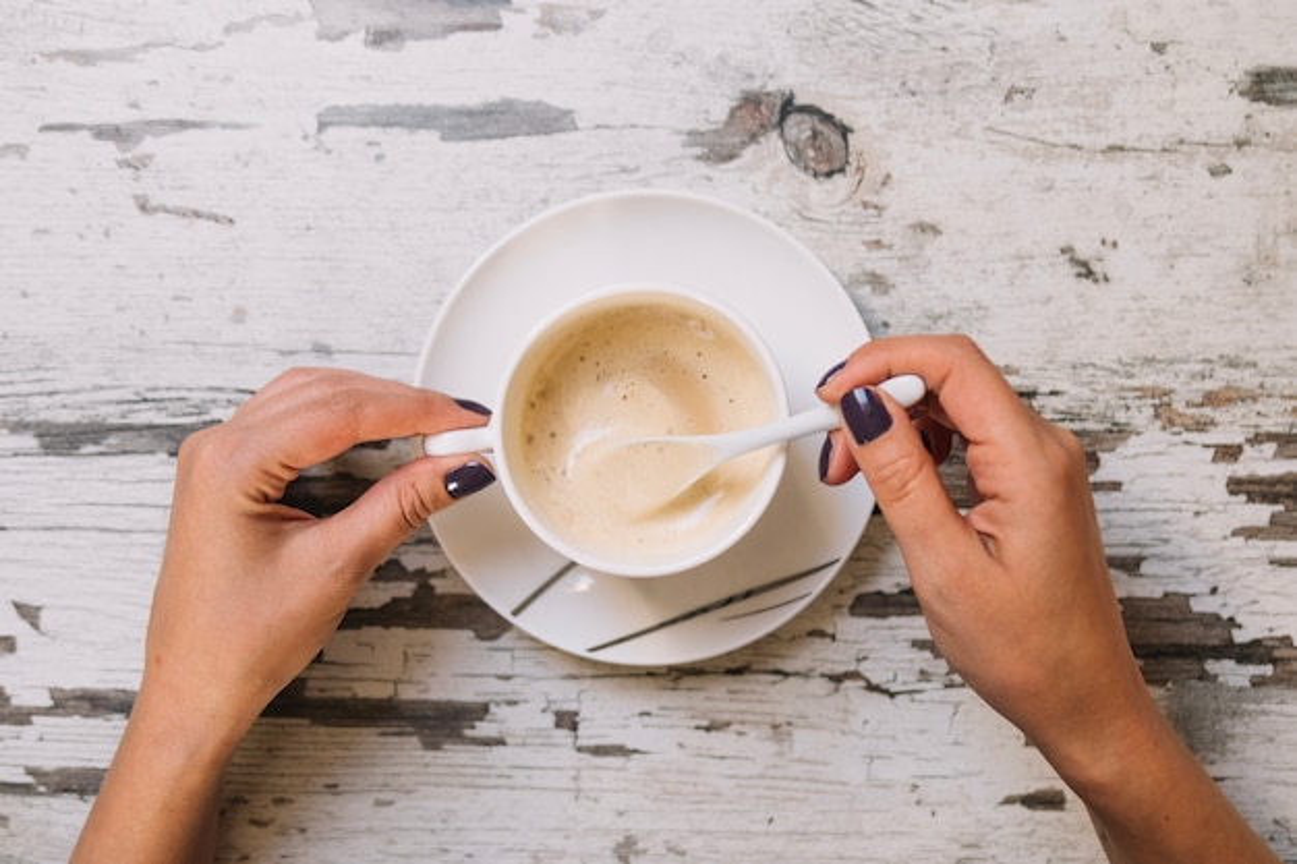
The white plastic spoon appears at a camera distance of 51.0 centimetres.
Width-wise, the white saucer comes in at 14.5 centimetres.
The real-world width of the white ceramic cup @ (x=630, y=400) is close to 8.9 centimetres.
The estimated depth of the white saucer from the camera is 54.4 centimetres.
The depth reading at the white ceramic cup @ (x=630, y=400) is 55.5 centimetres.
